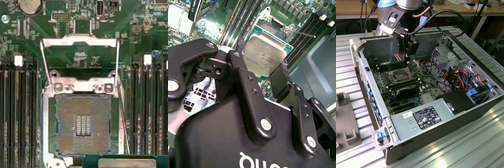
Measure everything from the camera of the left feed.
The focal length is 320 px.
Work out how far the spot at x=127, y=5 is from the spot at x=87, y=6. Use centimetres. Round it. 4 cm.
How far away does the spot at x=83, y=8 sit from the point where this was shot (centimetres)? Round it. 30 cm.
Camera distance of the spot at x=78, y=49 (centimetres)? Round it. 30 cm.
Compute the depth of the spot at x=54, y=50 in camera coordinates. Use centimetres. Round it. 30 cm.
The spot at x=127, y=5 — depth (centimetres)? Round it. 30 cm.
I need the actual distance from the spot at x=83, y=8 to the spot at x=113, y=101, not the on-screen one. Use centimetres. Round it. 9 cm.
